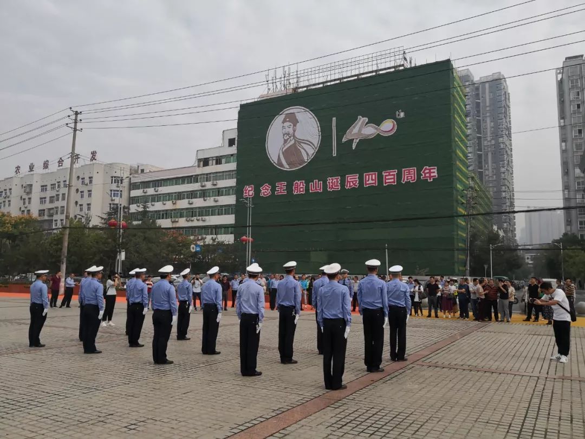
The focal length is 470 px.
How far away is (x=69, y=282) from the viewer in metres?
22.0

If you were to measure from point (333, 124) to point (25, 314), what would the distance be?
1759 inches

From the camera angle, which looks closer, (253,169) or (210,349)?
(210,349)

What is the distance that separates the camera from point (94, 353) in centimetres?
947

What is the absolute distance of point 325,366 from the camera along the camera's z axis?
6.61 meters

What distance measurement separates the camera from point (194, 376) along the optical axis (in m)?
7.39

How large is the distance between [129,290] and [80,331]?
1.39 metres

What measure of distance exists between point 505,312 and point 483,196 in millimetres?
61444

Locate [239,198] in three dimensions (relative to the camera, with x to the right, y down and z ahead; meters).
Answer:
(-7.27, -2.84, 64.12)

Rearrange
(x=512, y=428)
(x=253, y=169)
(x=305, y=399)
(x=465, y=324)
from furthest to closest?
1. (x=253, y=169)
2. (x=465, y=324)
3. (x=305, y=399)
4. (x=512, y=428)

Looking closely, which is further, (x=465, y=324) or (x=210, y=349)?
(x=465, y=324)

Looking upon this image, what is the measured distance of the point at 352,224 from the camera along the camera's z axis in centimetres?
5556

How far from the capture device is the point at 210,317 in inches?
378

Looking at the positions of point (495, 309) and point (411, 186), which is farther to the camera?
point (411, 186)

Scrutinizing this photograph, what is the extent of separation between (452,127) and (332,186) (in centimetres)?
1506

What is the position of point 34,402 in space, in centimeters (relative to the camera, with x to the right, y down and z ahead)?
(-317, 226, 579)

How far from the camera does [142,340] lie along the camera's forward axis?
454 inches

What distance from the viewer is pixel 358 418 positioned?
209 inches

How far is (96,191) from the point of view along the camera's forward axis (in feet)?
253

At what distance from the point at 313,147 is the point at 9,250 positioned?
37539 mm

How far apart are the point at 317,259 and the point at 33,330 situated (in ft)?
153

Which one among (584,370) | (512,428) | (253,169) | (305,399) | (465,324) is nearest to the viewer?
(512,428)

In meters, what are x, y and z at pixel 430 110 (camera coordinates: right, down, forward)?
(15.00, -11.82, 51.19)
